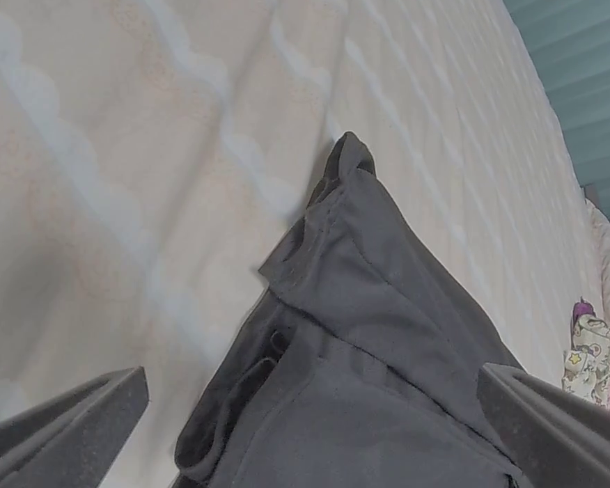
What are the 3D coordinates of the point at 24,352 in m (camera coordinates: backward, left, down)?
(-0.104, 0.095, 0.039)

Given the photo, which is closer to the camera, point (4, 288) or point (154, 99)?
point (4, 288)

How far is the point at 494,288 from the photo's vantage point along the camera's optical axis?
38.8cm

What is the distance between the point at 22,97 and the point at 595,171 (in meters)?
2.133

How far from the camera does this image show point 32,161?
11.1cm

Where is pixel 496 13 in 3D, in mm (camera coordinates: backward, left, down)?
(-757, -503, -589)

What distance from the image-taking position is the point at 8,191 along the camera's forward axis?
0.343 ft

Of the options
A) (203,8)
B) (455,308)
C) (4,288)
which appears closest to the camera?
(4,288)

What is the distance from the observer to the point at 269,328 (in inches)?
6.45

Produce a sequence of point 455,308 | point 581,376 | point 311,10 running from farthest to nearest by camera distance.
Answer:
1. point 581,376
2. point 455,308
3. point 311,10

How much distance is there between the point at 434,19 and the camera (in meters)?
0.409

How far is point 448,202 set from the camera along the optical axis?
333mm

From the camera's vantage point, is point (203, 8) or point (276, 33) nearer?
point (203, 8)

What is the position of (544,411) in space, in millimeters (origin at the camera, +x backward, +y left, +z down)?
(-68, -52, 38)

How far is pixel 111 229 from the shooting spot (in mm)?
131

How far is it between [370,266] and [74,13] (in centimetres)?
19.1

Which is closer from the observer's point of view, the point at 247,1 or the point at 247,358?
the point at 247,358

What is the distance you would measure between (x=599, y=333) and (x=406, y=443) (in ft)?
2.338

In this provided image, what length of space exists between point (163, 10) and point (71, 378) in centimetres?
17.0

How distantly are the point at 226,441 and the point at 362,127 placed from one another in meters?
0.215

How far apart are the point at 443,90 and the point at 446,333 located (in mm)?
271

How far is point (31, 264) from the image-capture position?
10.9 centimetres

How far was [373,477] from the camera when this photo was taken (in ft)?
0.624
